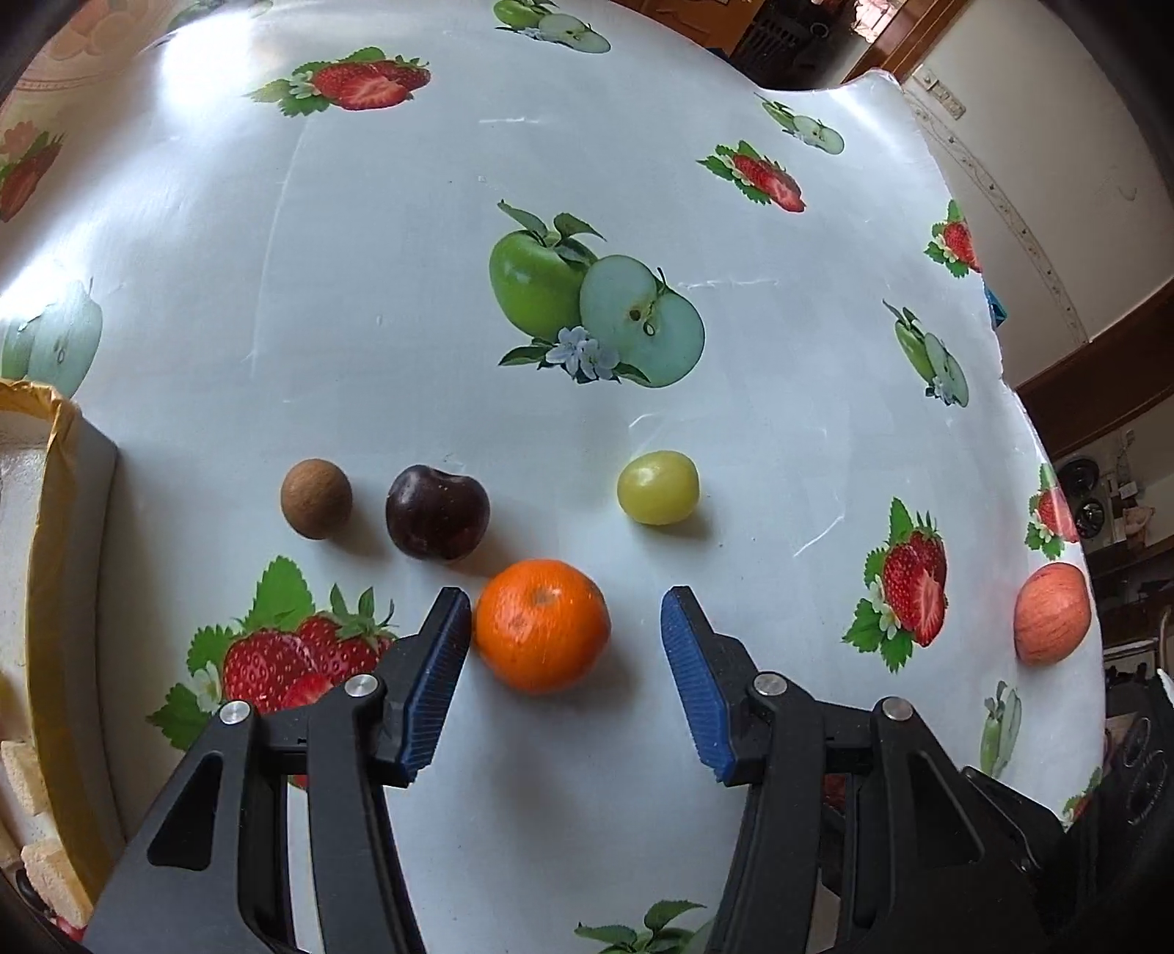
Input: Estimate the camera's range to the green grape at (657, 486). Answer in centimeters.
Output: 13.7 cm
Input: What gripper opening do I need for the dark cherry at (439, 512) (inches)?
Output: 1.1 in
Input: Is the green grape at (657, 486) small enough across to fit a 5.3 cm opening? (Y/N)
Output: Y
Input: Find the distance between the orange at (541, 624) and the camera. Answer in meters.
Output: 0.106 m
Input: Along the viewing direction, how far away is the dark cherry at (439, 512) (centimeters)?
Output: 11.4 cm
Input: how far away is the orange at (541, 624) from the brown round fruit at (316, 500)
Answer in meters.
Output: 0.068 m
